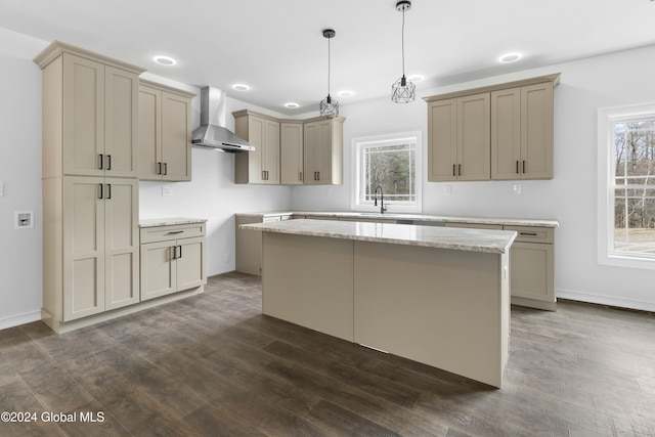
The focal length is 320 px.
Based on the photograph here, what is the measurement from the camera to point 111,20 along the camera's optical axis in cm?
283

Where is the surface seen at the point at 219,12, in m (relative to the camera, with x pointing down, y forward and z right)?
(-1.72, 2.72, -0.90)

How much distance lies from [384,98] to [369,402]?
14.2ft

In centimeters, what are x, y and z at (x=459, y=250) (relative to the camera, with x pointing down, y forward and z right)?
(20, 205, 83)

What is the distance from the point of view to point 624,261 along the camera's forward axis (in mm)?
3492

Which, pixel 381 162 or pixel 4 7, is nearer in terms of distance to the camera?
pixel 4 7

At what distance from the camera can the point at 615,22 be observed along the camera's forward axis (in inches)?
113

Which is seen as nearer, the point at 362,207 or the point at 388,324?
the point at 388,324

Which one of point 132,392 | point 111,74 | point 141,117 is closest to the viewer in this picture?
point 132,392

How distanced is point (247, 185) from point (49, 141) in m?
2.69

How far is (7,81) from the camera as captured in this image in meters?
2.90

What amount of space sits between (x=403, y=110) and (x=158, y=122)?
3307mm

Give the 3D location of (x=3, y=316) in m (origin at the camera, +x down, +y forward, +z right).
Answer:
(0.88, 2.91, -2.91)

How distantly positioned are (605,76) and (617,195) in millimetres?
1313

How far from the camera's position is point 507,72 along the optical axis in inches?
157

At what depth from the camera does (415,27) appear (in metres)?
2.93

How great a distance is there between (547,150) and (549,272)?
1313 millimetres

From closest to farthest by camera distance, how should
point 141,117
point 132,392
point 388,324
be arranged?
point 132,392
point 388,324
point 141,117

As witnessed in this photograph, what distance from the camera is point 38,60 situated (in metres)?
2.98

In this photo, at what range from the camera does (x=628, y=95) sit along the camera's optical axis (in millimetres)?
3430

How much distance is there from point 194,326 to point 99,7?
2.80 metres

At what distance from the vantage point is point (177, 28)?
9.71 feet

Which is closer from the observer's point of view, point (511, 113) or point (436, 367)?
point (436, 367)
